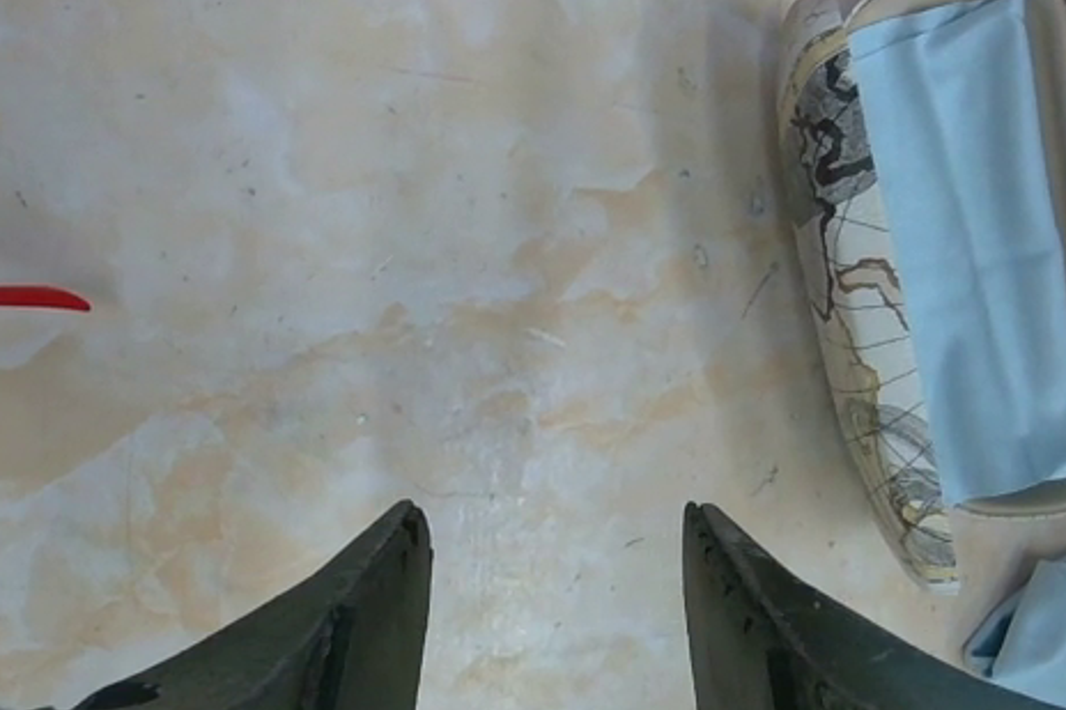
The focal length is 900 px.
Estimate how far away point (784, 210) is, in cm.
25.6
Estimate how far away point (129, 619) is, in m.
0.198
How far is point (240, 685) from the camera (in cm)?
7.7
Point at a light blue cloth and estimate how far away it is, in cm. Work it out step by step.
Pixel: (945, 76)
Edges: (933, 10), (1033, 482)
Size in pixels = sqrt((1033 - 933)^2 + (482 - 10)^2) = 482 px
Physical size: about 13.5 cm
Depth = focal length * physical size / size in pixels = 900 * 13.5 / 482 = 25.2 cm
